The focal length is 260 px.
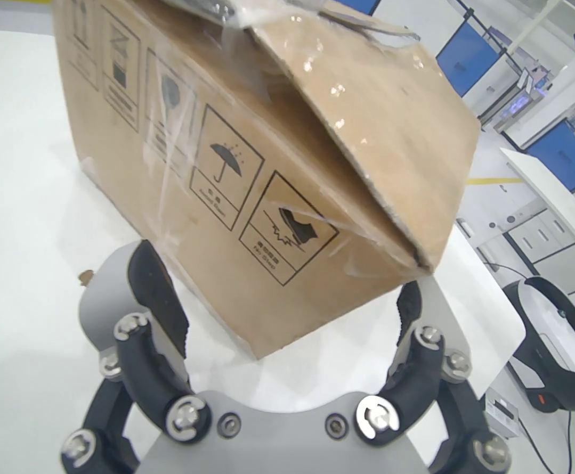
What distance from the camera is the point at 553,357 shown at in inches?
42.95

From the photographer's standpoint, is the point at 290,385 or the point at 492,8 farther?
the point at 492,8

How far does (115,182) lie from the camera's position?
0.190 meters

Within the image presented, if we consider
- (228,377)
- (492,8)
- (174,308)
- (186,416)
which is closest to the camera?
(186,416)

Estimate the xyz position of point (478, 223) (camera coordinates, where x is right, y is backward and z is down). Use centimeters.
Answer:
(149.8, -197.4, -10.2)

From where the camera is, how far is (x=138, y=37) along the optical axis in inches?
4.14

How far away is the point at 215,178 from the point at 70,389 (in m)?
0.159

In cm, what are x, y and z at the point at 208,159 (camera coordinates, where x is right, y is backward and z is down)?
(-3.5, -11.4, -3.5)

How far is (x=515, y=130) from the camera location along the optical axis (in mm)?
4705

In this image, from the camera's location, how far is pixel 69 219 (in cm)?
19.7

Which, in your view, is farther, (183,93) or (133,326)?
(183,93)

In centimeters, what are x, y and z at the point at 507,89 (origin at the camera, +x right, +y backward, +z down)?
(361.7, -403.5, -244.2)

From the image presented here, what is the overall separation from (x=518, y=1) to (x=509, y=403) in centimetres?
581.9

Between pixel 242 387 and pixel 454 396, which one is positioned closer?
pixel 454 396

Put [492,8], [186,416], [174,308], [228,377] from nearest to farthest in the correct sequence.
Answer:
[186,416] < [174,308] < [228,377] < [492,8]

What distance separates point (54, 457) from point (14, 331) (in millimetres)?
80

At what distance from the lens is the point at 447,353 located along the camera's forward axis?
7.7 cm

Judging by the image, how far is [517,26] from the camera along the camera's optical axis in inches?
148.57

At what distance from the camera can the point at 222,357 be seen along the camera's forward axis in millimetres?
191

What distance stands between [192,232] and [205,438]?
11.8 cm

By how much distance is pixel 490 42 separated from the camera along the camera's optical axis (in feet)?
10.230

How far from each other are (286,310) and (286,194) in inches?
2.71

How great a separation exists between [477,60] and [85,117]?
4768 millimetres
